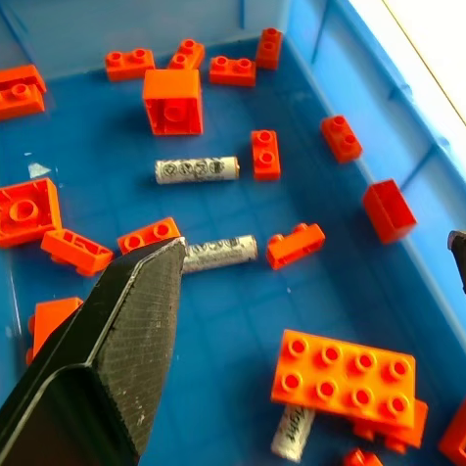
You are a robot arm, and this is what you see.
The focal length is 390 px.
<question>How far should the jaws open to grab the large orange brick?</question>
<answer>I'd estimate 29 millimeters.</answer>
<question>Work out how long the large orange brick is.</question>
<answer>I'd guess 59 millimeters.</answer>
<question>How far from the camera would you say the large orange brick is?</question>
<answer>It's 163 millimeters away.</answer>
